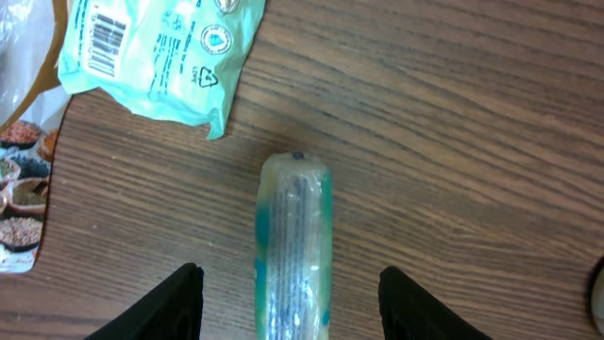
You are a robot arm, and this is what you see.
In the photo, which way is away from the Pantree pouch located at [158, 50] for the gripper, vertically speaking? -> Down
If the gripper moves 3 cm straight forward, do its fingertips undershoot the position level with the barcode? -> Yes
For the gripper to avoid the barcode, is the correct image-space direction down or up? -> Down
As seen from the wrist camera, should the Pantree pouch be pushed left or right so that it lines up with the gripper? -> Right
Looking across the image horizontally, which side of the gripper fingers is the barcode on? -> Left
